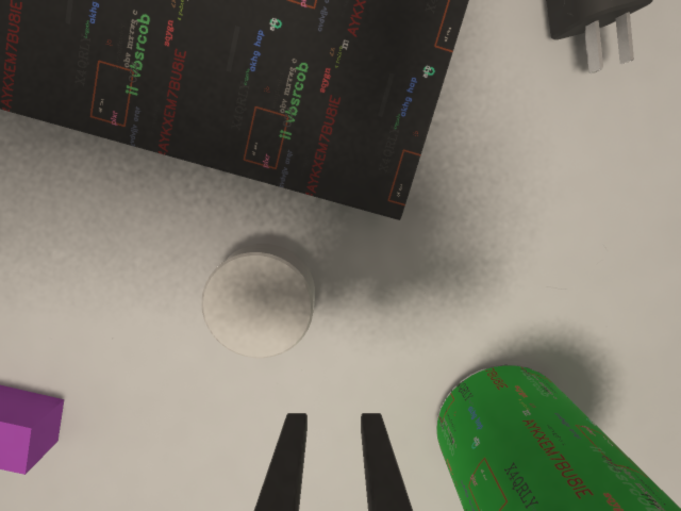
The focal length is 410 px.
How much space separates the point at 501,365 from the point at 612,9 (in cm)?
16.8

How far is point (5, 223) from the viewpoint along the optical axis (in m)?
0.20

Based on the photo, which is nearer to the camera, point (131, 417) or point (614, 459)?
point (614, 459)

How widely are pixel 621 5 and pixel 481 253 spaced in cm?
11.5

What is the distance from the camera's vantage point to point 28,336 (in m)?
0.22

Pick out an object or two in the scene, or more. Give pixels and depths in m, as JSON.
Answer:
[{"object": "book", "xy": [243, 84], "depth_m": 0.165}, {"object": "charger", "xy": [587, 18], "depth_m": 0.160}, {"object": "can", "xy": [534, 449], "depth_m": 0.160}, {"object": "block", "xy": [27, 427], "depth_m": 0.200}]

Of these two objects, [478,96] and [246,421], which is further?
[246,421]

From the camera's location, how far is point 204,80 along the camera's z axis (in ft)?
0.54

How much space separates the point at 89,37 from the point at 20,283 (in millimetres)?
131

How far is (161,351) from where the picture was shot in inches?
8.67

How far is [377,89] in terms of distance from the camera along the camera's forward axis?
0.17 metres

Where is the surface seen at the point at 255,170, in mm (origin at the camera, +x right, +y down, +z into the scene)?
(-36, -36, 172)

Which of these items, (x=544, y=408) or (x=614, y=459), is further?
(x=544, y=408)

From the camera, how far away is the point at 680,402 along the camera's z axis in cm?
23.3

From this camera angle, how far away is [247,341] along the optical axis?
19.5 centimetres

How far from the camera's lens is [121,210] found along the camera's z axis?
8.01 inches

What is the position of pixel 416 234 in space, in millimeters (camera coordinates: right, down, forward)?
(39, -11, 209)

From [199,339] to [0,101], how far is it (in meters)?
0.14
